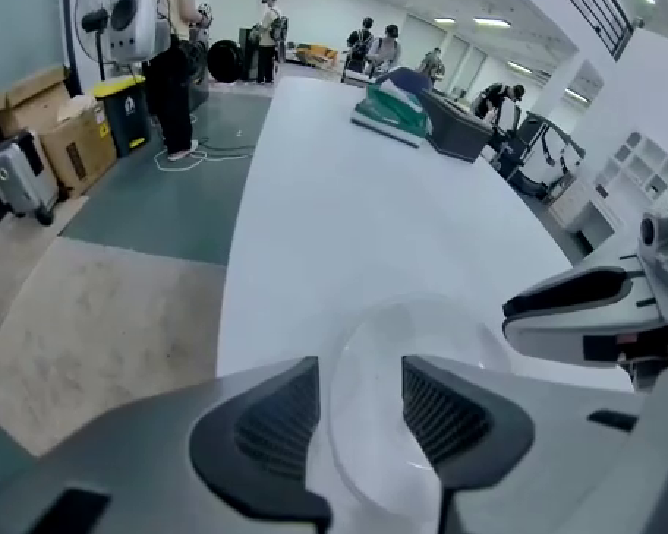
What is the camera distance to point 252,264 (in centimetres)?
18.7

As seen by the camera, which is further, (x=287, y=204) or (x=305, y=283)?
(x=287, y=204)

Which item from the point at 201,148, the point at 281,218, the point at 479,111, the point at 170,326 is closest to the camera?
the point at 281,218

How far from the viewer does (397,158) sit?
360 mm

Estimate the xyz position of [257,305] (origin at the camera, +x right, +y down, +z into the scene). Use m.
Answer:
(-0.059, 0.030, 0.169)

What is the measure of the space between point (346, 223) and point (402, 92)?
1.183 feet

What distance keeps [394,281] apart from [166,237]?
1186mm

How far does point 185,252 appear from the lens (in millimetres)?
955

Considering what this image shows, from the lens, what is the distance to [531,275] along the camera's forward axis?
0.263m

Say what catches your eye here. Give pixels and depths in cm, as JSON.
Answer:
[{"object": "plate", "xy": [399, 338], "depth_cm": 17.4}]

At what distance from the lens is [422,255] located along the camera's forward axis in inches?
9.28

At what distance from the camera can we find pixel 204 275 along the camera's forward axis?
0.908m

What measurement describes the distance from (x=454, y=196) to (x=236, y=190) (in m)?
1.270

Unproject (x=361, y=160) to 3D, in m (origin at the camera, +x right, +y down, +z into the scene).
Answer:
(0.041, -0.170, 0.326)

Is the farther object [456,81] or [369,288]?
[456,81]

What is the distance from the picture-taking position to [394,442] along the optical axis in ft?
0.410

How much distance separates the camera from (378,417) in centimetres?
13.5

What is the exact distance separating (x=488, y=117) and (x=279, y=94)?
324.8cm
